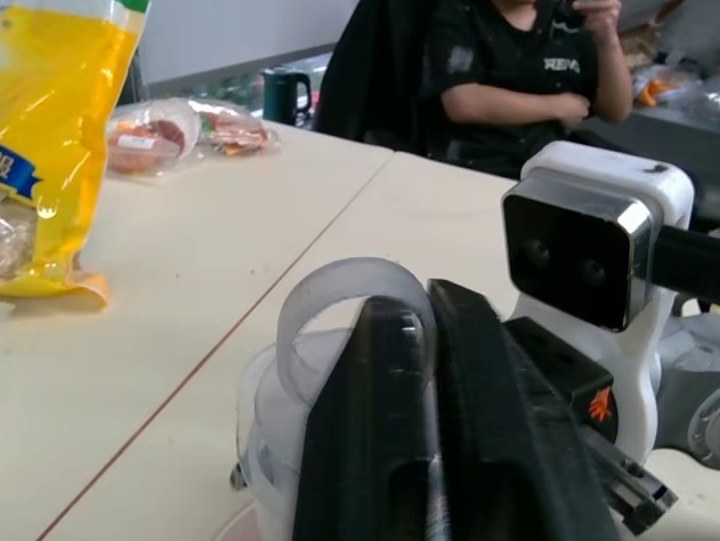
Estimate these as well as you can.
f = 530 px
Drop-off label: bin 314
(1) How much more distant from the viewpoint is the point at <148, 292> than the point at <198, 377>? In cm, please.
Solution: 6.7 cm
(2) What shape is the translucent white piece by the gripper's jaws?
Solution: A round ring
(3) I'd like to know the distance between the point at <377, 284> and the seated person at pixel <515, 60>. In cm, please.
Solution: 120.3 cm
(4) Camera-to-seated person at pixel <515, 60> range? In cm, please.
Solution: 114.7 cm
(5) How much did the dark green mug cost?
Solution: Can't tell from the photo
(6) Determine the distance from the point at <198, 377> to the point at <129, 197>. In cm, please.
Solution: 28.0 cm
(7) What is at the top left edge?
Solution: A yellow plastic bag
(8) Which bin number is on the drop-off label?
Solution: The drop-off label says bin 314.
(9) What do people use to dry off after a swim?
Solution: A towel
